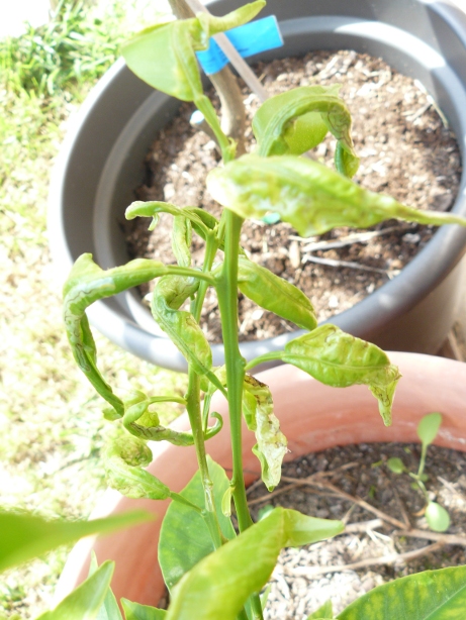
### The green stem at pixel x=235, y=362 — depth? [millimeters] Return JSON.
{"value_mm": 398}

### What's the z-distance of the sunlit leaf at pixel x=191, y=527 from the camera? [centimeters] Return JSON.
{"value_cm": 53.5}

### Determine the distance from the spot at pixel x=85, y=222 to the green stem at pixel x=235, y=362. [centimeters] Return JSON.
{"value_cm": 43.6}

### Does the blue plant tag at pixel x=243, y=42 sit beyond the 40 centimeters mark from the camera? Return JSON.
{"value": true}

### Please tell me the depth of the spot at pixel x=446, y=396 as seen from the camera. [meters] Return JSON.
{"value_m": 0.608}

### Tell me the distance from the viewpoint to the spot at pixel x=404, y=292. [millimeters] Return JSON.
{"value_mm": 647}

